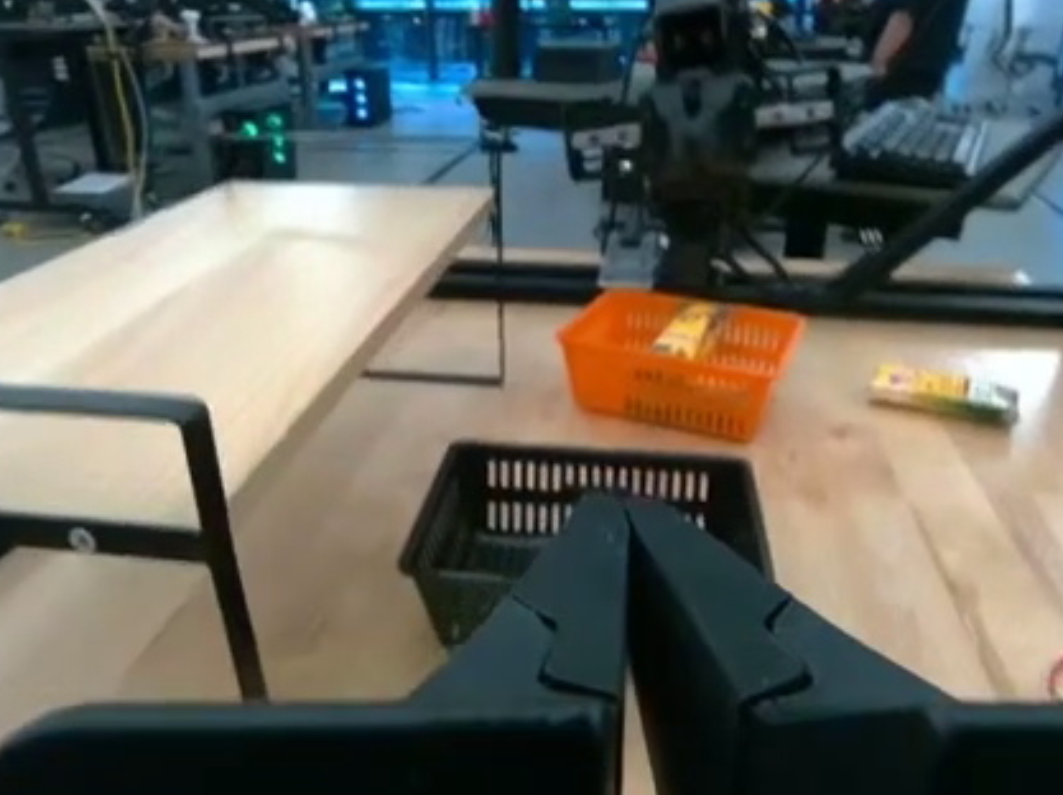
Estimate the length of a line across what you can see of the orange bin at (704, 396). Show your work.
True size ≈ 14.7 cm
Edges: (563, 343), (776, 379)
Size in pixels = √((776 − 563)² + (379 − 343)²) = 216 px
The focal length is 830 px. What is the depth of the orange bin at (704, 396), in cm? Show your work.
Depth = focal length × true size ÷ size in pixels = 830 × 14.7 ÷ 216 = 56.5 cm
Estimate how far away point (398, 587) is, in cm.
43.0
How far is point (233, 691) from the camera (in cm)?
36.8
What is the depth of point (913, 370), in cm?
63.3
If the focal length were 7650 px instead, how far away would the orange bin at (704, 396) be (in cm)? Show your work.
Depth = focal length × true size ÷ size in pixels = 7650 × 14.7 ÷ 216 = 520.6 cm
